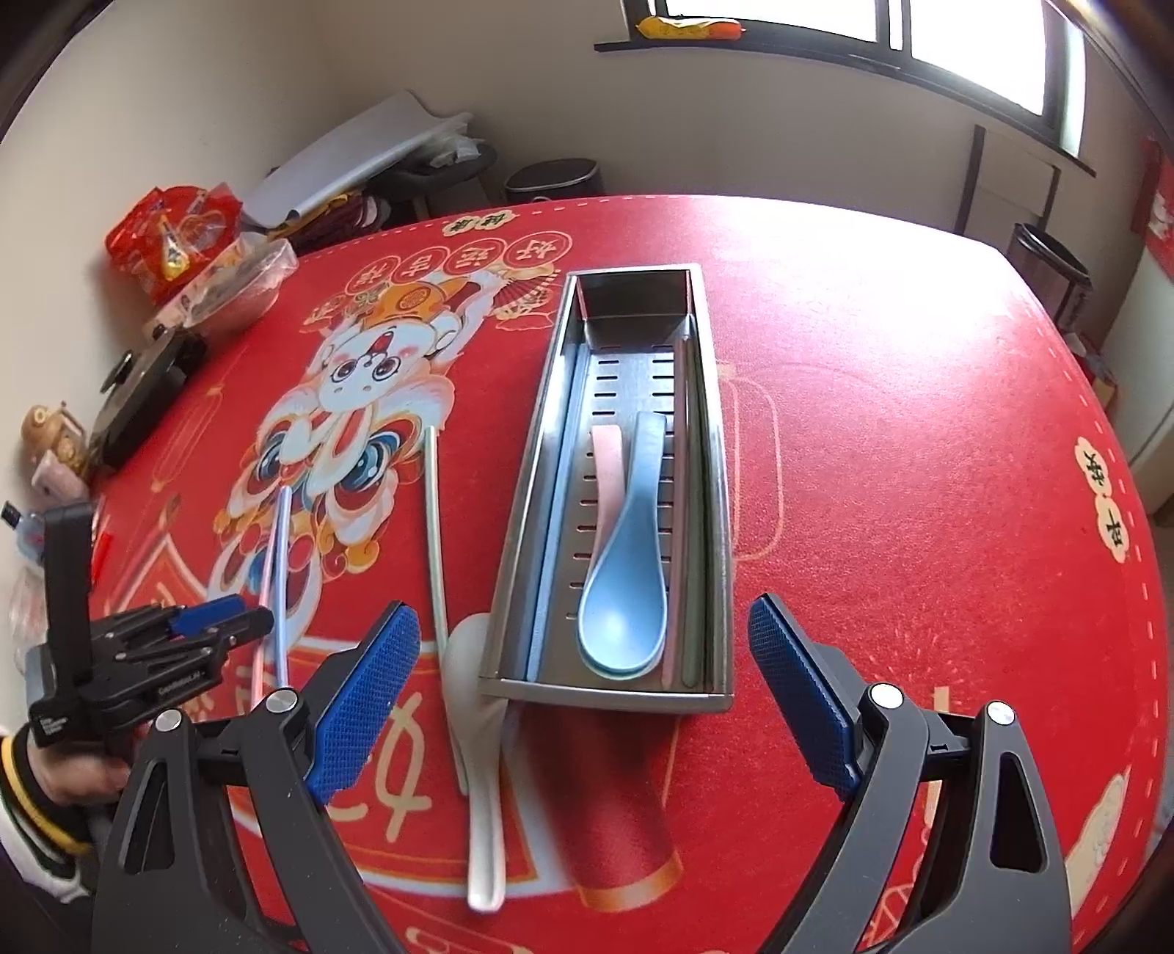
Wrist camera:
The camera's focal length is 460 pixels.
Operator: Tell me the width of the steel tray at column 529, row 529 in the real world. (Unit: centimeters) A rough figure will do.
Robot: 9 centimeters
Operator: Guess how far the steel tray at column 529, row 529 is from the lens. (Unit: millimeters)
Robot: 207 millimeters
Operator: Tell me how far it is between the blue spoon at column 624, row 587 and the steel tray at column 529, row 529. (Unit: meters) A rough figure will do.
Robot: 0.05 meters
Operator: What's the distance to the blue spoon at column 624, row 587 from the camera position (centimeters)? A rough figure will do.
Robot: 19 centimeters
